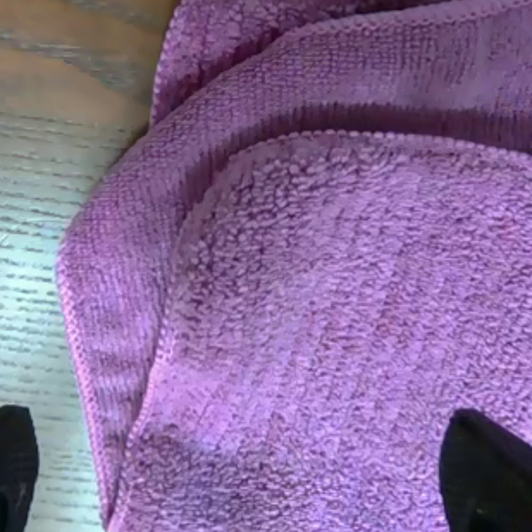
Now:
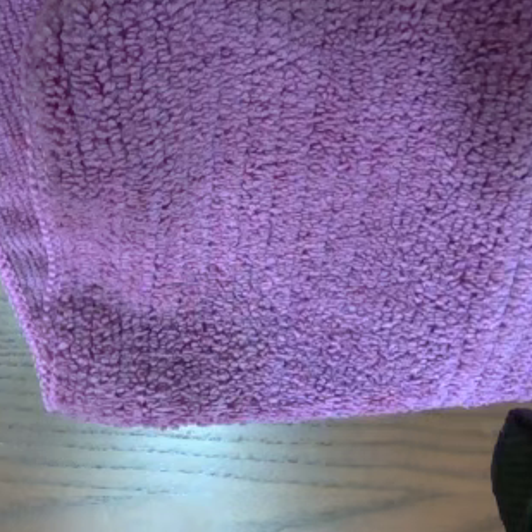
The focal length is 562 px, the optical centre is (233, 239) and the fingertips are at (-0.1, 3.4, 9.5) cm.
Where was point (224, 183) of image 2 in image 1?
[302, 350]
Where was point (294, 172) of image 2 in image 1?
[359, 346]
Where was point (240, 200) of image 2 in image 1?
[311, 364]
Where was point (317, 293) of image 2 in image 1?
[362, 443]
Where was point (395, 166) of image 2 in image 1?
[442, 347]
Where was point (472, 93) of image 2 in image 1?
[513, 301]
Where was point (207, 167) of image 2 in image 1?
[292, 339]
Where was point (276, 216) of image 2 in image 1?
[338, 378]
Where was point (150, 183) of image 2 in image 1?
[253, 358]
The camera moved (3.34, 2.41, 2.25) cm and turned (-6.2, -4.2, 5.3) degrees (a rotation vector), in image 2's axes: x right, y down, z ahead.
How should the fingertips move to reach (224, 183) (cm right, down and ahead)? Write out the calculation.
Same point in image 1: (302, 350)
Lens distortion: small
With the camera's turn undone = (302, 350) rotated by (6.2, 4.2, -5.3) degrees = (350, 280)
Shift in x = 350 - 224 = 126 px
Pixels from centre = 350 - 233 = 117 px
Depth = (focal length * move right - pixels from centre * move ahead) / shift = (562 * 3.34 - 117 * 2.25) / 126 = (1877.08 - 263.25) / 126 = 1613.83 / 126 = 12.8 cm
Right of the camera = (x - centre x) * depth / focal length = (224 - 233) * 12.8 / 562 = -0.2 cm
Down from the camera = (y - centre y) * depth / focal length = (183 - 239) * 12.8 / 562 = -1.3 cm
Offset = (right, down, depth) - fingertips = (-0.2, -1.3, 12.8) - (-0.1, 3.4, 9.5) = (-0.1, -4.7, 3.3) cm
Between the fingers? no
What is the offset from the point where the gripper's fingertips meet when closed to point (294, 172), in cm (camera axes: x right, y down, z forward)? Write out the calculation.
Same point in image 1: (359, 346)
Lens distortion: small
With the camera's turn undone = (359, 346) rotated by (6.2, 4.2, -5.3) degrees = (408, 272)
Shift in x = 408 - 294 = 114 px
Pixels from centre = 408 - 233 = 175 px
Depth = (focal length * move right - pixels from centre * move ahead) / shift = (562 * 3.34 - 175 * 2.25) / 114 = (1877.08 - 393.75) / 114 = 1483.33 / 114 = 13.0 cm
Right of the camera = (x - centre x) * depth / focal length = (294 - 233) * 13.0 / 562 = 1.4 cm
Down from the camera = (y - centre y) * depth / focal length = (172 - 239) * 13.0 / 562 = -1.5 cm
Offset = (right, down, depth) - fingertips = (1.4, -1.5, 13.0) - (-0.1, 3.4, 9.5) = (1.5, -4.9, 3.5) cm
Between the fingers? no
